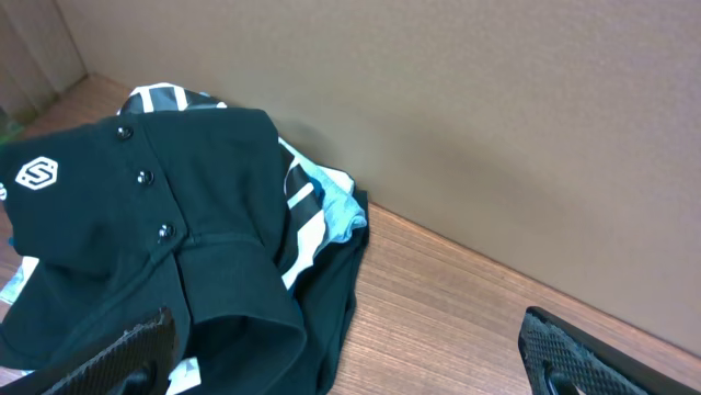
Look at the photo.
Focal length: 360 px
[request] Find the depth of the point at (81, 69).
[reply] approximately 0.486 m
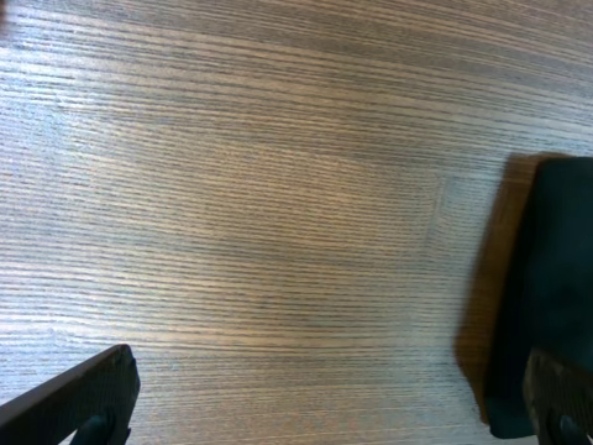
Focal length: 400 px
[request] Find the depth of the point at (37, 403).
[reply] approximately 0.070 m
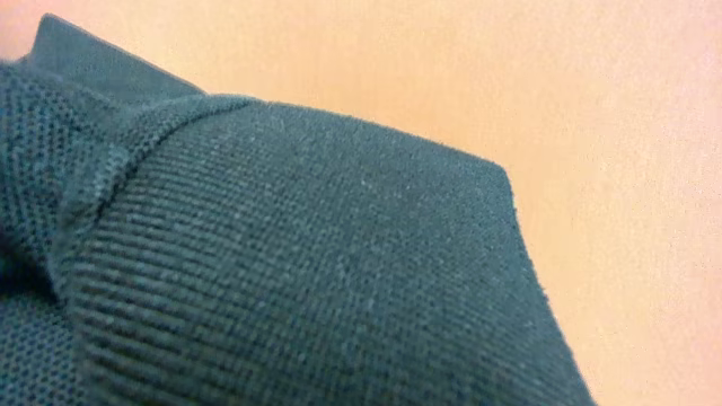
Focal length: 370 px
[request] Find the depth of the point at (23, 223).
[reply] approximately 0.059 m
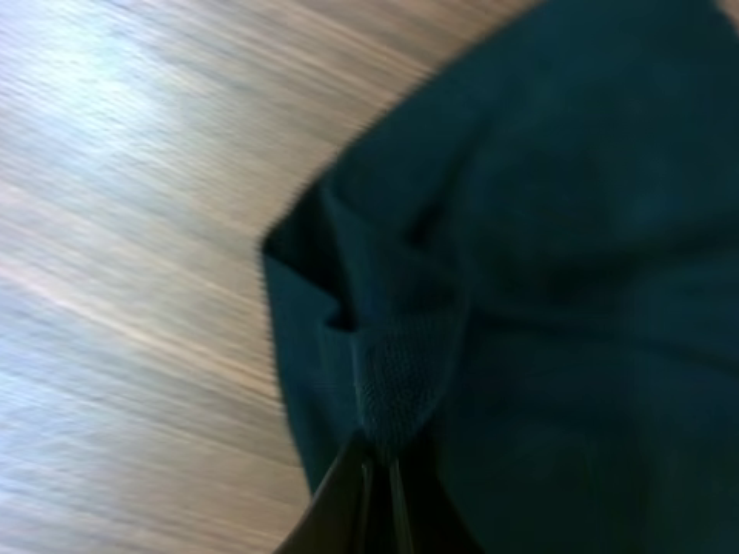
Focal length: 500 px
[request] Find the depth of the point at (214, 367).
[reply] approximately 0.190 m
